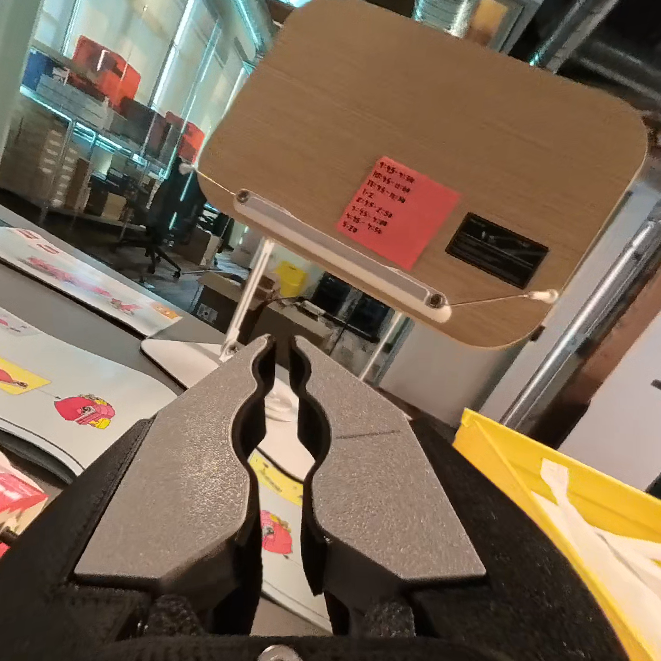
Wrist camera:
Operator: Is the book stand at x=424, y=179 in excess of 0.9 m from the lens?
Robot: no
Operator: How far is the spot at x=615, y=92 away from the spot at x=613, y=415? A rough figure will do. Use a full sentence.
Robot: Going straight from the spot at x=615, y=92 to the spot at x=613, y=415 covers 2.6 m.
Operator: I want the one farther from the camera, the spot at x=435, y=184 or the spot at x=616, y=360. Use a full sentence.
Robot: Checking the spot at x=435, y=184 against the spot at x=616, y=360, the farther from the camera turns out to be the spot at x=616, y=360.
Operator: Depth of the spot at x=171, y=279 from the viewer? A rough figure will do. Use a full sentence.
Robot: The camera sees the spot at x=171, y=279 at a depth of 4.0 m.
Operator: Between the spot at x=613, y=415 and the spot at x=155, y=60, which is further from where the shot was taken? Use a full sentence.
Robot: Of the spot at x=155, y=60 and the spot at x=613, y=415, the one farther from the camera is the spot at x=155, y=60.
